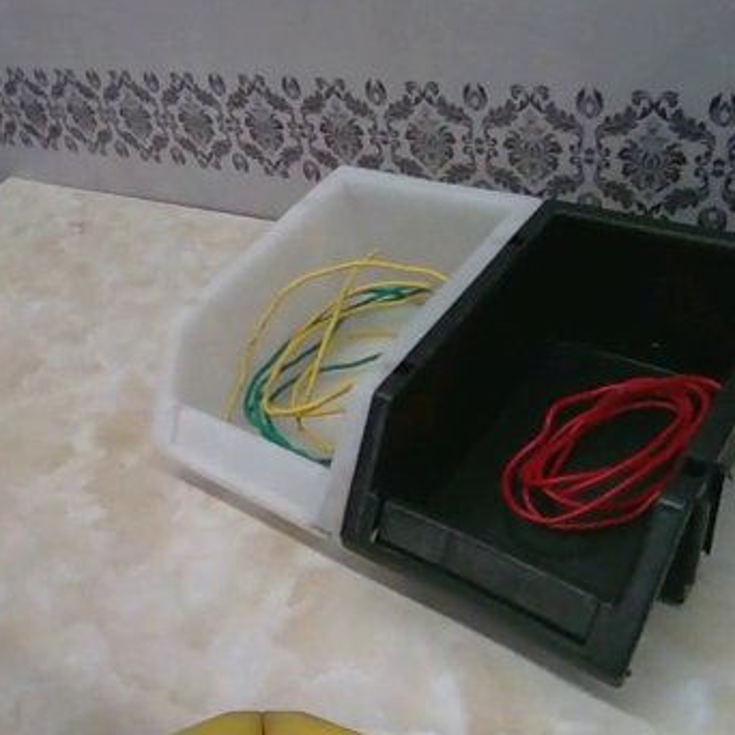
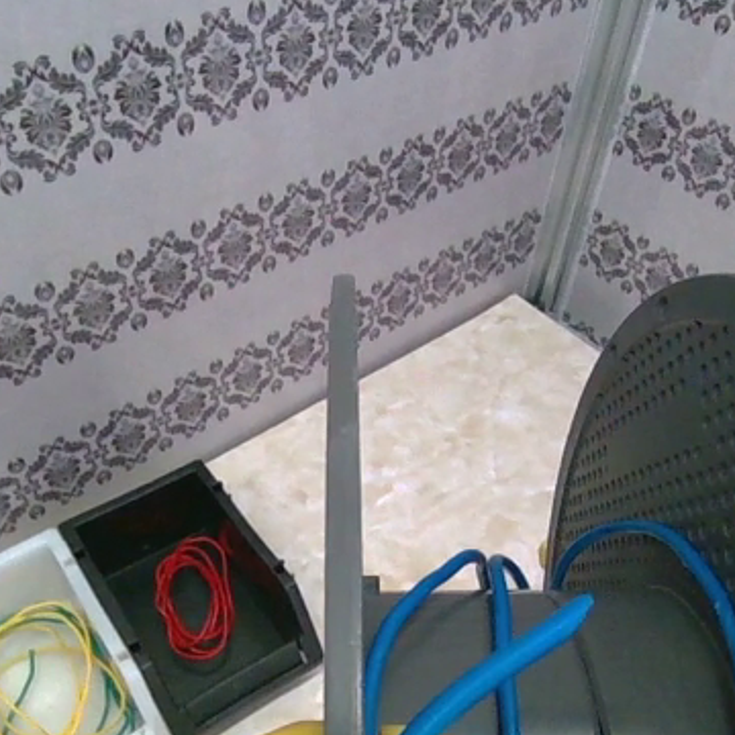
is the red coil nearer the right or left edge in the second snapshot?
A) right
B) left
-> B
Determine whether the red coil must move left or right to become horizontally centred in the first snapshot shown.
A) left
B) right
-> A
